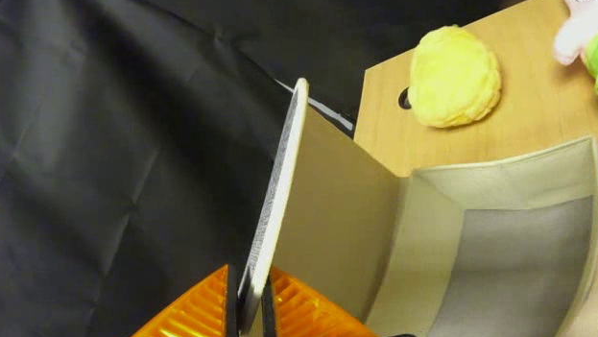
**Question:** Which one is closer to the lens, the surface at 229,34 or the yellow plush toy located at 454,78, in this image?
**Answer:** yellow plush toy located at 454,78

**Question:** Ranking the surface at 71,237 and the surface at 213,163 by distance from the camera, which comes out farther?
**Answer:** surface at 213,163

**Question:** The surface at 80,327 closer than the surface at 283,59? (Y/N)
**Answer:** Y

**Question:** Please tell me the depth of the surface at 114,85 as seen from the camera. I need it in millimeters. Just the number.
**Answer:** 755

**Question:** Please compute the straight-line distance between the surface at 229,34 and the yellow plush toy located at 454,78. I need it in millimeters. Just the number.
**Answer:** 767

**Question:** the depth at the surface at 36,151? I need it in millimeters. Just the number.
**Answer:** 660

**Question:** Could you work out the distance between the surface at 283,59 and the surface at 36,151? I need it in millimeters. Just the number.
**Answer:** 844

